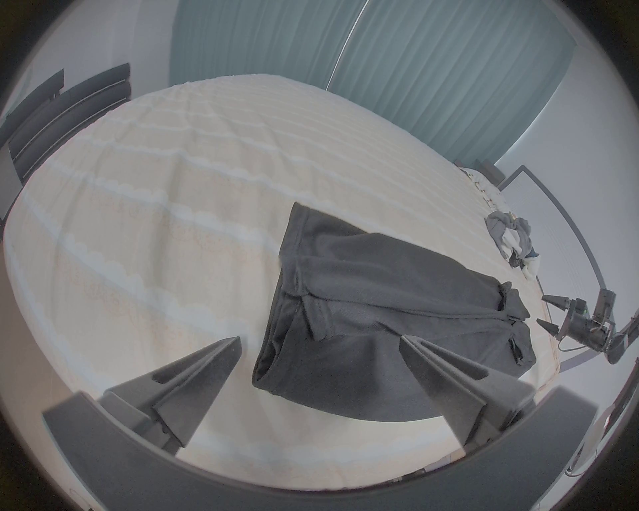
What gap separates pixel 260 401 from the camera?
82 millimetres

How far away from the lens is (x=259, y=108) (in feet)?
0.994

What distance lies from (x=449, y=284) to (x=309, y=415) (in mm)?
215

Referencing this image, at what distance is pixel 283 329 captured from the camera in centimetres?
10.6

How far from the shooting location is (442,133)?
109.7 centimetres

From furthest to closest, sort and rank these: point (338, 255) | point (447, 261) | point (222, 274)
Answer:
point (447, 261) > point (338, 255) > point (222, 274)

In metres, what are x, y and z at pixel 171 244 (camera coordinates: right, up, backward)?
(-0.113, 0.009, -0.108)

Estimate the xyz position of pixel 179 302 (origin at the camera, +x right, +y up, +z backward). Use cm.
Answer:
(-9.2, -3.1, -9.3)

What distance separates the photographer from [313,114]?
383 millimetres

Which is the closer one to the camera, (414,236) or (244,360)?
(244,360)

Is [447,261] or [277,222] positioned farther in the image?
[447,261]

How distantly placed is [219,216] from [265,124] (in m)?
0.234

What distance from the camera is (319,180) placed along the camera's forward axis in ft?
0.702

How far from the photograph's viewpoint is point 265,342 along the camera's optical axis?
9.9cm

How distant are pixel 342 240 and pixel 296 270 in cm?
5.6

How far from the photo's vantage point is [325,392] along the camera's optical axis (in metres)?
0.091

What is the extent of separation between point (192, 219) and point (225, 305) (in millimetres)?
81

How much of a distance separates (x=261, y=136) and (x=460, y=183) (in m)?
0.946

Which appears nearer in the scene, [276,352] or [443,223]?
[276,352]

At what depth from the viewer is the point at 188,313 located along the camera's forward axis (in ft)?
0.303

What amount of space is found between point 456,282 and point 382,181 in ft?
0.672

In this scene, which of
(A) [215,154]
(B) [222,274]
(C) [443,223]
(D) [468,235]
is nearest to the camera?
(B) [222,274]

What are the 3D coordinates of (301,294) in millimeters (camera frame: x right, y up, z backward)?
(-12, -27, -121)
